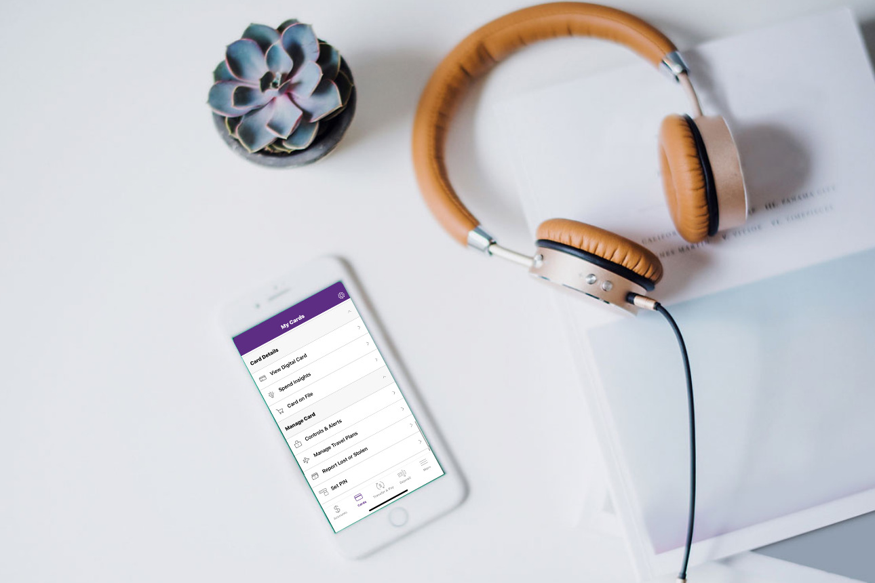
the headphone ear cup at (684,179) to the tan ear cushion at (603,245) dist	4.8 cm
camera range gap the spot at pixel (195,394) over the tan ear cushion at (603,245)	9.4 cm
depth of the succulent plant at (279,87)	41.2 cm
